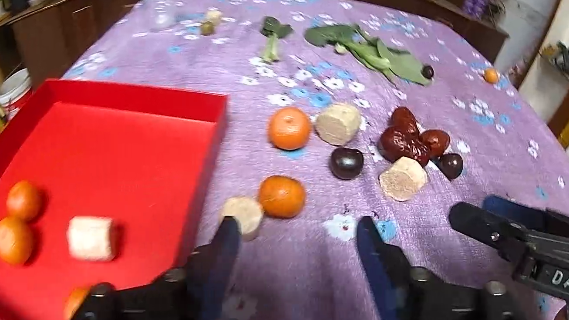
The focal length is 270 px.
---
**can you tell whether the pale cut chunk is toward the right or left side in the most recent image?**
right

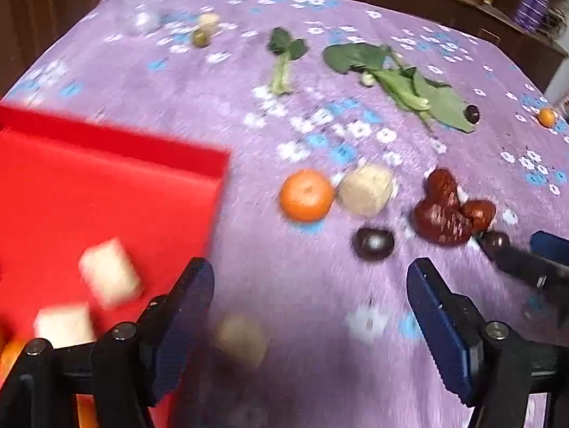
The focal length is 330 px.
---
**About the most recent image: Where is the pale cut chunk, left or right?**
left

